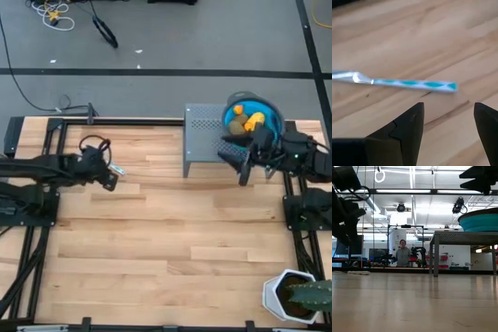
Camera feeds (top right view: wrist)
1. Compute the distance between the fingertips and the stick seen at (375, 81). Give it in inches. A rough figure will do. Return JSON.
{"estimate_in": 6}
